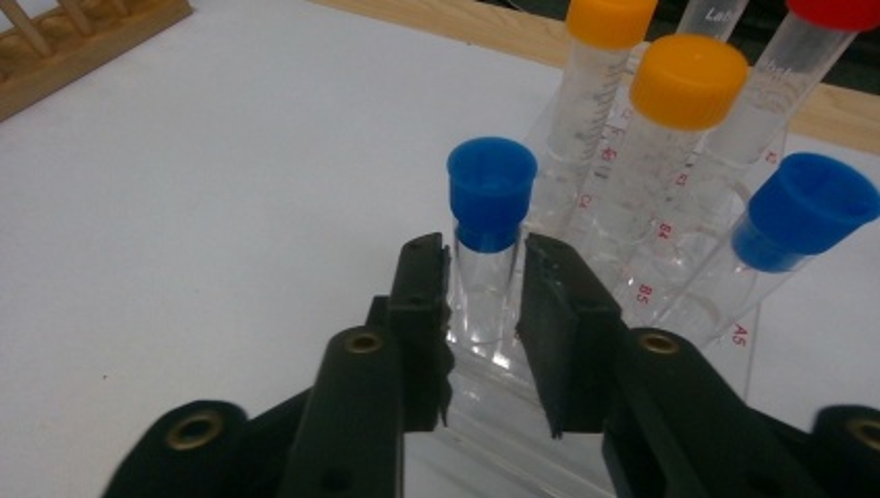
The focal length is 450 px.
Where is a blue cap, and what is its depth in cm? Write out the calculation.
Pixel: (490, 164)
Edge pixels: (492, 137), (492, 252)
Span in pixels = 252 - 137 = 115 px
True span ~ 1.9 cm
Depth = focal length * true span / span in pixels = 450 * 1.9 / 115 = 7.4 cm
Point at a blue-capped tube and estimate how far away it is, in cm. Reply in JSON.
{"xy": [814, 202], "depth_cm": 7.7}
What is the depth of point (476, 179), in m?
0.069
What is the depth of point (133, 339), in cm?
19.1
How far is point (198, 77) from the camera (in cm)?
30.3
